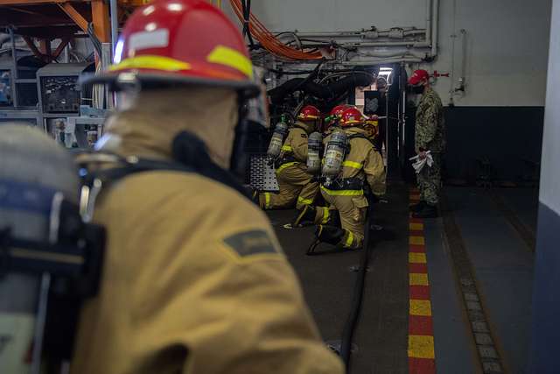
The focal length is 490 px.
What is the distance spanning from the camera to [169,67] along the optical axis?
1.14 metres

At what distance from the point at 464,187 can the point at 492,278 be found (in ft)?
17.2

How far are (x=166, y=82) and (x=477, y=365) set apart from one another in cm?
291

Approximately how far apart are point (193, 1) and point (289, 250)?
471 cm

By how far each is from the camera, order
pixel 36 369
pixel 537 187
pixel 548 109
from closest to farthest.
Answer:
1. pixel 36 369
2. pixel 548 109
3. pixel 537 187

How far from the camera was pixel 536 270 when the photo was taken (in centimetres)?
422

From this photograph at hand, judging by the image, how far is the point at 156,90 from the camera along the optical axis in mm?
1083

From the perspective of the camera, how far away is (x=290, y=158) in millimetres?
7758

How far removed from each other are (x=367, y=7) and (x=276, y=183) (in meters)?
4.19

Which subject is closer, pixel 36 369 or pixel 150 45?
pixel 36 369

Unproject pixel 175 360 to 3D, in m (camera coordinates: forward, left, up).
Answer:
(0.88, 0.19, -0.31)

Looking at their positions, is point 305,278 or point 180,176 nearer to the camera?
point 180,176

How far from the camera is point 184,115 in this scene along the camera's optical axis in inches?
43.2

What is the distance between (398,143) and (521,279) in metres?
5.77

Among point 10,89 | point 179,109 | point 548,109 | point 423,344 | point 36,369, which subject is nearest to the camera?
point 36,369

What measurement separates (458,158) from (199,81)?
9.78m

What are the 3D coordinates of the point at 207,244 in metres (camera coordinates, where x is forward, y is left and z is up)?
(0.88, 0.13, -0.10)

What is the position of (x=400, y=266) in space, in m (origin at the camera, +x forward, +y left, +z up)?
(5.21, -1.27, -0.84)

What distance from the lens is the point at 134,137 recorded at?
1.06 meters

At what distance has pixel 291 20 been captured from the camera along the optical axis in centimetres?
1026

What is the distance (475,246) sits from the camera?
578 centimetres

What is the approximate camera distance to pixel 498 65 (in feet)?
32.0

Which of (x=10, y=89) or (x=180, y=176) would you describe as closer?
(x=180, y=176)
